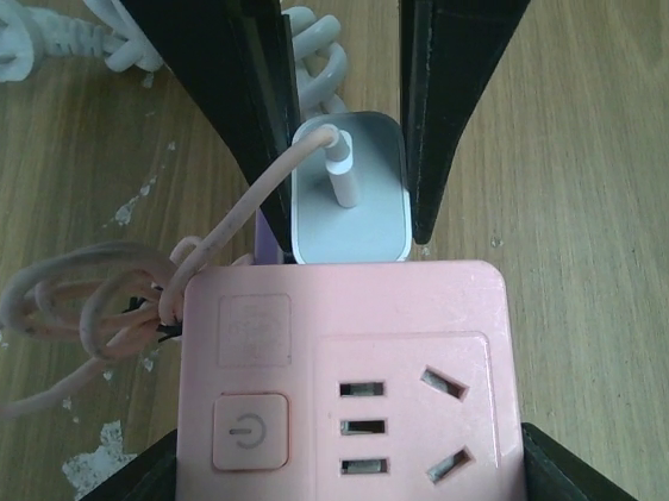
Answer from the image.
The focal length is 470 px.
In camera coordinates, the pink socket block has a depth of 0.079 m.
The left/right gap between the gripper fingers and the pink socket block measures 0.001 m left.
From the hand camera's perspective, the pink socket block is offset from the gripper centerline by 0.018 m up.
